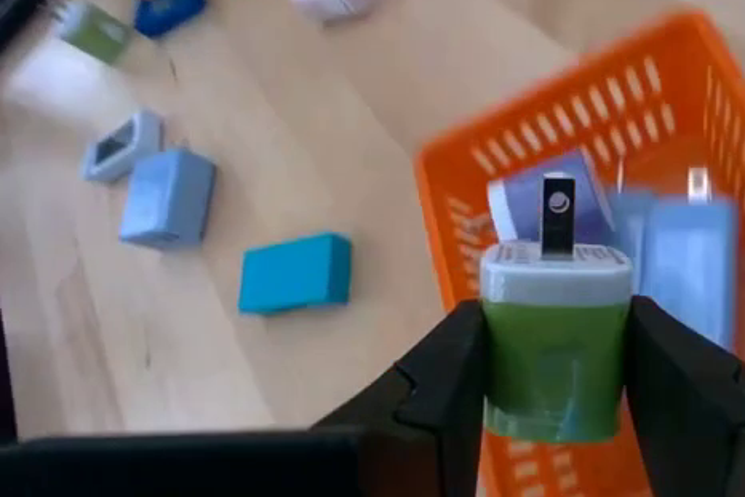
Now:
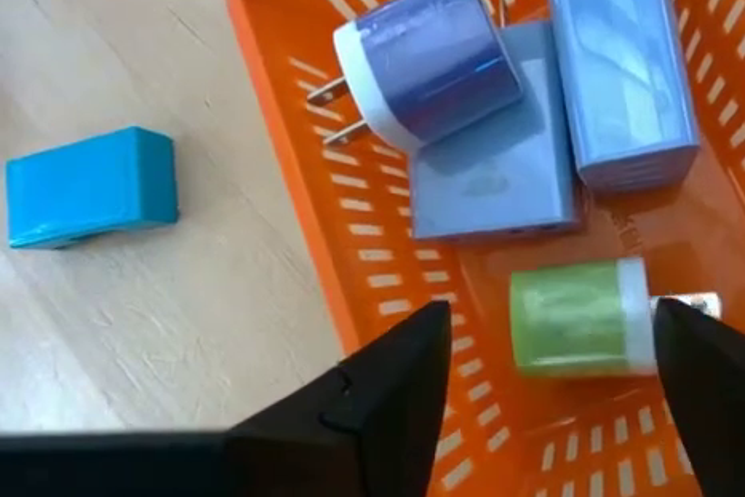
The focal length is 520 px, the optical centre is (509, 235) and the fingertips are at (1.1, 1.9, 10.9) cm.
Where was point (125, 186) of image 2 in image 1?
[319, 277]
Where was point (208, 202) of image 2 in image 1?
[371, 291]
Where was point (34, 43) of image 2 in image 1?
[272, 169]
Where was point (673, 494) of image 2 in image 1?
out of view
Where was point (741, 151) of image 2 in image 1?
out of view
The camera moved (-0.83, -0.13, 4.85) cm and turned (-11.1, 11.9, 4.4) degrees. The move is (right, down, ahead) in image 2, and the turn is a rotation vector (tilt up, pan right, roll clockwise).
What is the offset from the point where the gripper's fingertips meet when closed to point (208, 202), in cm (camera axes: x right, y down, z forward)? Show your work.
Match in image 1: (371, 291)
Lens distortion: small
Without the rotation = (371, 291) rotated by (11.1, -11.9, -4.4) degrees = (249, 206)
Parallax in x = 249 - 208 = 41 px
Pixels from centre = 249 - 509 = -260 px
Depth = (focal length × move right - pixels from centre × move ahead) / parallax = (520 × (-0.83) - (-260) × 4.85) / 41 = (-431.6 - (-1261)) / 41 = 829.4 / 41 = 20.2 cm
Right of the camera = (x - centre x) × depth / focal length = (208 - 509) × 20.2 / 520 = -11.7 cm
Down from the camera = (y - centre y) × depth / focal length = (202 - 235) × 20.2 / 520 = -1.3 cm
From the fingertips = (right, down, depth) - fingertips = (-11.7, -1.3, 20.2) - (1.1, 1.9, 10.9) = (-12.8, -3.2, 9.3) cm
Would the fingertips close on that exact spot? no
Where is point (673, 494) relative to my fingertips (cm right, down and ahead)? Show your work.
Match in image 1: out of view, so can't triangulate
Depth by eye ≈ 10.4 cm
Right of the camera = (x - centre x) × depth / focal length = (673 - 509) × 10.4 / 520 = 3.3 cm
Down from the camera = (y - centre y) × depth / focal length = (494 - 235) × 10.4 / 520 = 5.2 cm
From the fingertips = (right, down, depth) - fingertips = (3.3, 5.2, 10.4) - (1.1, 1.9, 10.9) = (2.2, 3.3, -0.5) cm
Would the fingertips close on that exact spot? no
